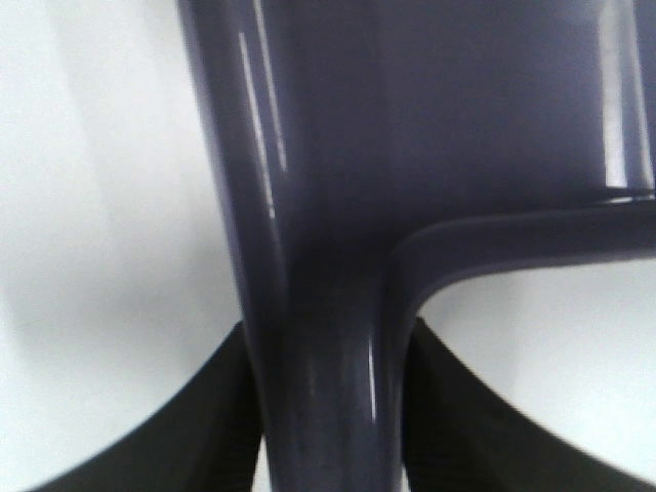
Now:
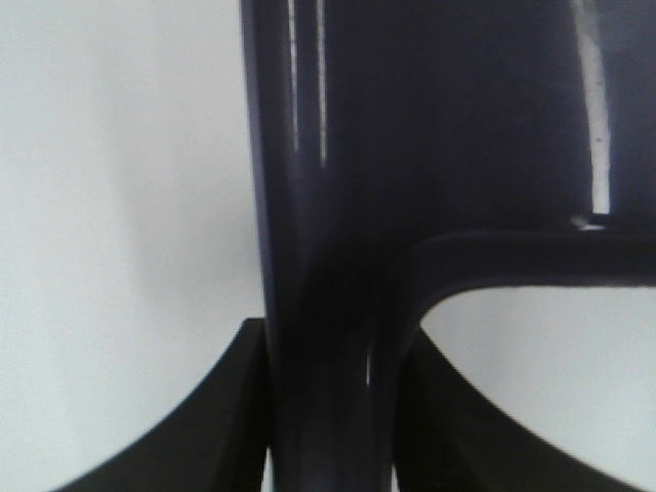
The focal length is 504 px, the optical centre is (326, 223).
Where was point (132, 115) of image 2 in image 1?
out of view
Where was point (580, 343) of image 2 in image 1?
[584, 343]
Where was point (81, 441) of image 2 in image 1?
out of view
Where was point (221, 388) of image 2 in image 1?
on the gripper
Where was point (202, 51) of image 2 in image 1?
out of view
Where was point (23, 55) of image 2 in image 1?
out of view
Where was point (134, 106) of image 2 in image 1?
out of view
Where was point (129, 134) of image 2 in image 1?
out of view
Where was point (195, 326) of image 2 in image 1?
[73, 343]
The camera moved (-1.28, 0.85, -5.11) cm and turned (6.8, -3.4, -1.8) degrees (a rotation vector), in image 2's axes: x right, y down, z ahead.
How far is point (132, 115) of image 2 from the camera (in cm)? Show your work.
Same point in image 1: out of view, so can't triangulate
Estimated depth ≈ 17.4 cm
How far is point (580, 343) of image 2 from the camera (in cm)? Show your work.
Same point in image 1: (584, 343)
Lens distortion: small
Corrected for the turn = (584, 343) rotated by (-6.8, 3.4, 1.8) degrees = (629, 423)
Parallax in y = 423 - 343 = 80 px
Pixels from centre = 423 - 223 = 200 px
Depth = (focal length · move down - pixels from centre · move ahead) / parallax = (504 · 0.85 - 200 · (-5.11)) / 80 = (428.4 - (-1022)) / 80 = 1450.4 / 80 = 18.1 cm
